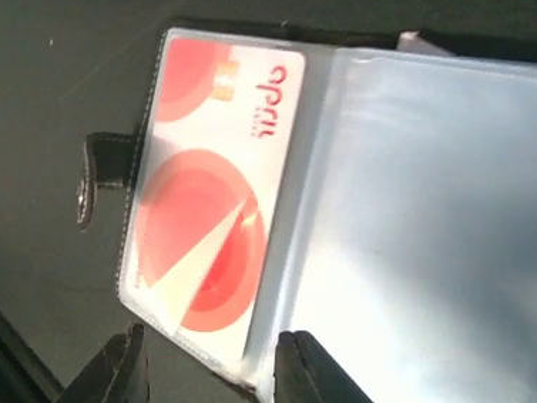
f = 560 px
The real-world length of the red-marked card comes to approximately 9.1 cm.
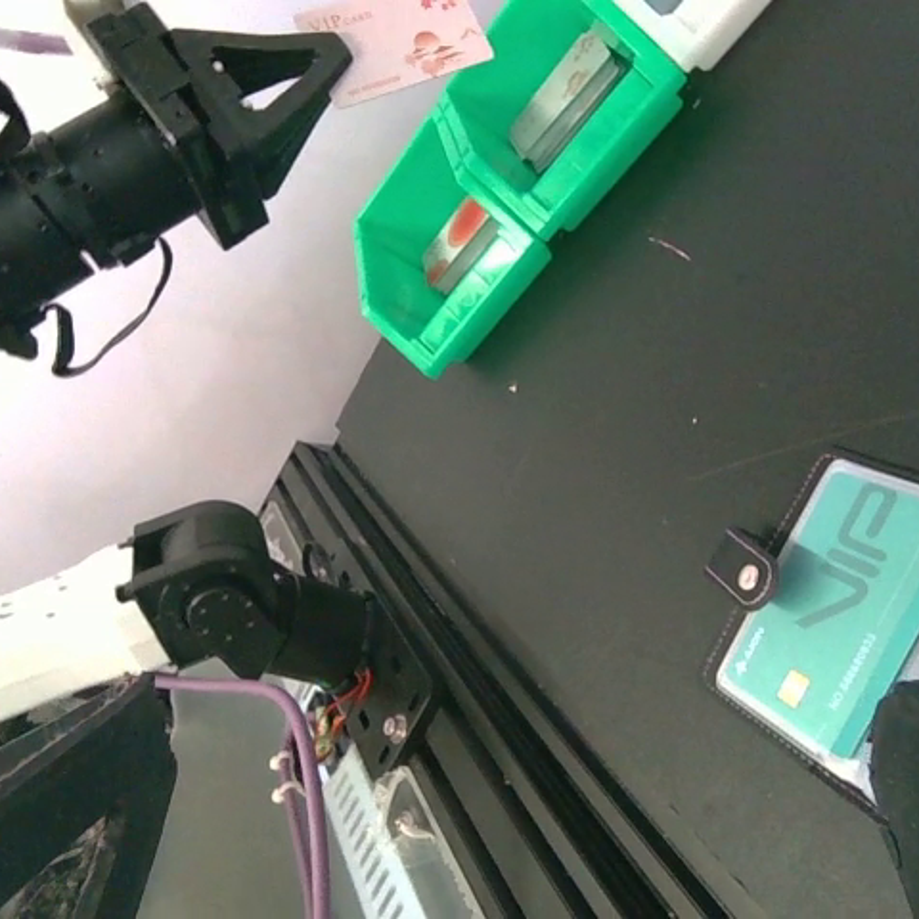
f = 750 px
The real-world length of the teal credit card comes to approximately 8.9 cm.
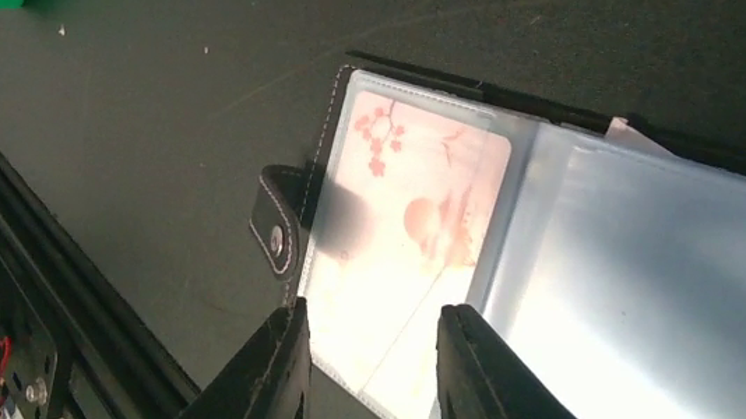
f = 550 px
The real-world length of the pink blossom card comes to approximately 9.4 cm.
